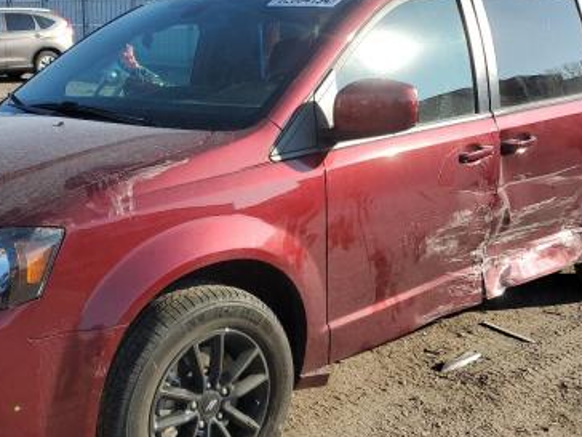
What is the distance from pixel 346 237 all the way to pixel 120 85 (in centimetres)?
118

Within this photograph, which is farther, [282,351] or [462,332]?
[462,332]

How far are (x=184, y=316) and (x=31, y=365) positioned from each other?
0.49m

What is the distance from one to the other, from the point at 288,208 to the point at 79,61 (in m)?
1.55

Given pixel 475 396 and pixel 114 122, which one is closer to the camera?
pixel 114 122

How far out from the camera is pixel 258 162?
2889 millimetres

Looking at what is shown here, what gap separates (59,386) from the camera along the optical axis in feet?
7.83

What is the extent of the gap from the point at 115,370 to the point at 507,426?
180 centimetres

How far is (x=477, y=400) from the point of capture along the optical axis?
3.78 meters

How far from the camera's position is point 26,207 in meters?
2.41

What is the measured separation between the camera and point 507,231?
4.01m

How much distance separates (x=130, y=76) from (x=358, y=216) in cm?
119

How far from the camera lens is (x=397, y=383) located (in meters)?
3.92

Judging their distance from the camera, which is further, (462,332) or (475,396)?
(462,332)

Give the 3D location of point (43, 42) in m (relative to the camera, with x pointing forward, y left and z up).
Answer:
(18.00, 5.33, 3.80)

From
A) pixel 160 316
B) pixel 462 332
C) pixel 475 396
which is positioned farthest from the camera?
pixel 462 332

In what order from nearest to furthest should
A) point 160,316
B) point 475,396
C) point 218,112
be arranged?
point 160,316
point 218,112
point 475,396

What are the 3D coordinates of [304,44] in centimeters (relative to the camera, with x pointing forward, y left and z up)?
(327, -5, 66)

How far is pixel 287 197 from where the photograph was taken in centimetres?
294

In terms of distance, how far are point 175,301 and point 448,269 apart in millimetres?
1500

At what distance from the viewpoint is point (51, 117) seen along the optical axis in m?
3.40

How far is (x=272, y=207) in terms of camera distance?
2887mm

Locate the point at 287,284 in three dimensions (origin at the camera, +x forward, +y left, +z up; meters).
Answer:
(3.00, 0.02, -0.23)
